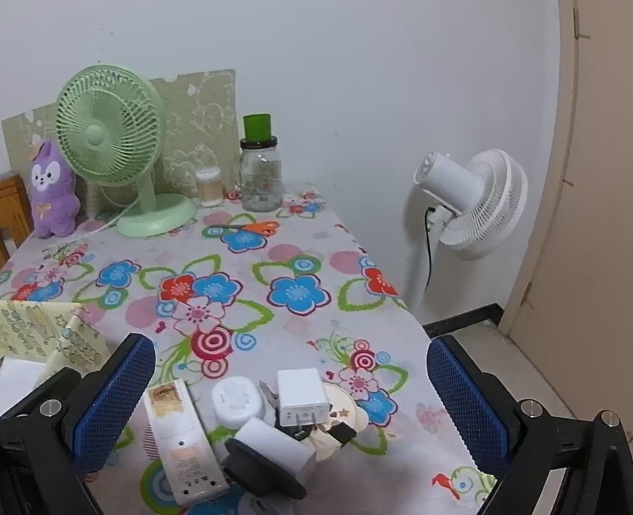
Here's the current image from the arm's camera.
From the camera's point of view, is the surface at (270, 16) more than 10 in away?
Yes
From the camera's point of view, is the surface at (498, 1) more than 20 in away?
Yes
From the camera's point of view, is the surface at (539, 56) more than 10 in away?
Yes
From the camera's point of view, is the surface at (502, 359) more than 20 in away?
Yes
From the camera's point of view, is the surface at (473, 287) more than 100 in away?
No
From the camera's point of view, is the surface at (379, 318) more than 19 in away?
No
